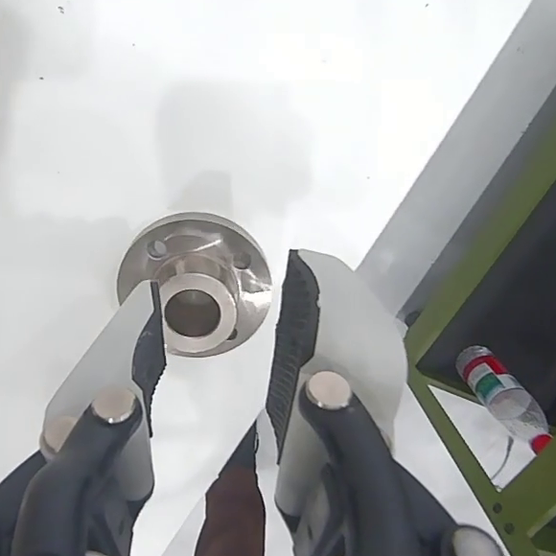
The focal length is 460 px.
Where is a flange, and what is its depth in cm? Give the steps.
Position in the image: (190, 241)
Edge pixels: (144, 229), (251, 336)
Span in pixels = sqrt((251 - 144)^2 + (336 - 229)^2) = 151 px
Actual span: about 5.4 cm
Distance = focal length * actual span / span in pixels = 460 * 5.4 / 151 = 16.5 cm
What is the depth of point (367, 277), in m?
0.824
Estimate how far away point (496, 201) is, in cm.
76.6
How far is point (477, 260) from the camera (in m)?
0.687
